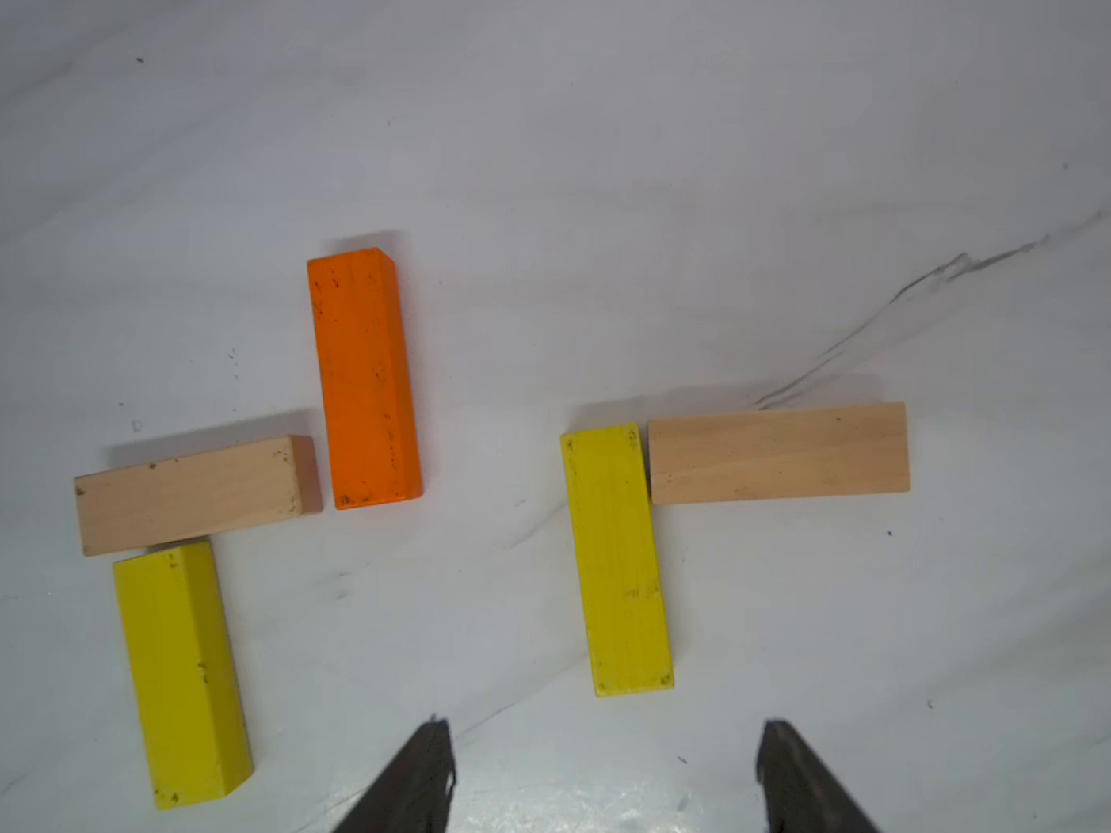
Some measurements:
the orange block at (357, 311) tip-to-tip length (centimetres): 8.7
the orange block at (357, 311) measured width (centimetres): 3.1
the beige plank at (790, 453) longest dimension (centimetres): 8.9
the beige plank at (790, 453) depth from viewpoint (centimetres): 18.6
the orange block at (357, 311)–the yellow block at (167, 582) distance (centimetres): 11.8
